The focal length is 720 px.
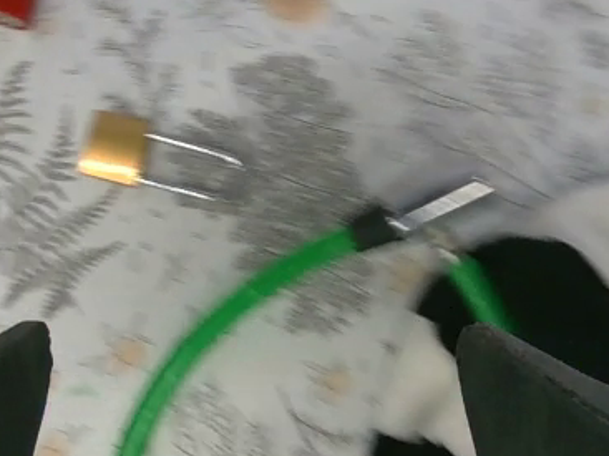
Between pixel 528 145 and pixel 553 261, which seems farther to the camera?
pixel 528 145

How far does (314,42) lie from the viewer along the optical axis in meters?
0.339

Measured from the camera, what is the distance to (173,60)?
1.093 feet

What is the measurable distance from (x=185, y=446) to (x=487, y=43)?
0.767 feet

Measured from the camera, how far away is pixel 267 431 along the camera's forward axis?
12.68 inches

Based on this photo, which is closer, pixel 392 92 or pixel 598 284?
pixel 598 284

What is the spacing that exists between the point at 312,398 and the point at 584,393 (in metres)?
0.230

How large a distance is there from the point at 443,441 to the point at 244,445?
3.46 inches

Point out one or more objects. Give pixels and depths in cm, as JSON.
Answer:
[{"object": "gold padlock", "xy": [120, 148], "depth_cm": 31.6}]

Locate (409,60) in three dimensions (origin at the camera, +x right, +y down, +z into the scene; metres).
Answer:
(0.048, -0.078, 0.342)

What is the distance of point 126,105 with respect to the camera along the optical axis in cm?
33.0

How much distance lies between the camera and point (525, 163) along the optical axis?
34.3 centimetres

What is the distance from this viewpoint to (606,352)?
11.10 inches

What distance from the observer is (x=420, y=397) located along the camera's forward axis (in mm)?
315

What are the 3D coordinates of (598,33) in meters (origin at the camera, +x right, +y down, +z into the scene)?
(0.138, -0.092, 0.351)

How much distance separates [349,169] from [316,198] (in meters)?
0.020

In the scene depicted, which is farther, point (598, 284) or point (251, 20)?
point (251, 20)

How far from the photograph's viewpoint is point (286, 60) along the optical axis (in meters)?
0.338
